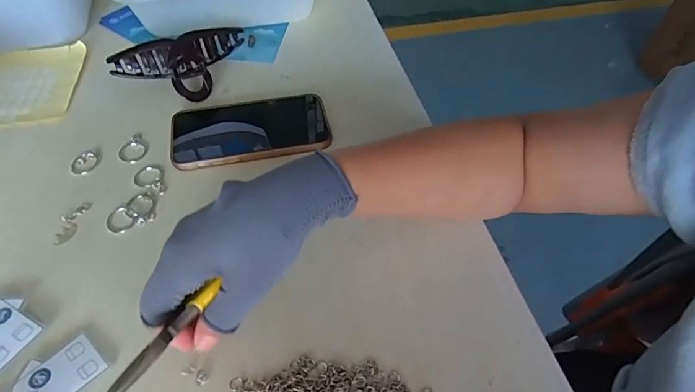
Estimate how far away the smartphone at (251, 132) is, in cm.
40.0
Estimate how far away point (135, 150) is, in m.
0.40
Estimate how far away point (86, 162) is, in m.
0.38
